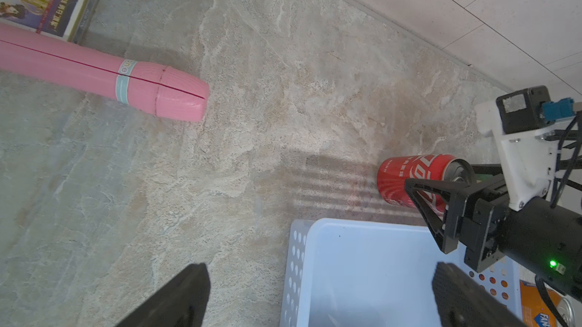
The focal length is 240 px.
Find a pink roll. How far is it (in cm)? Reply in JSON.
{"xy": [147, 85], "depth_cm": 20.5}
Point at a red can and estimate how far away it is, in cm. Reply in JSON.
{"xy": [430, 166], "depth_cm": 27.1}
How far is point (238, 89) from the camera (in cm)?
28.1
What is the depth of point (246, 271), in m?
0.26
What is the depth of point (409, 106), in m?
0.41
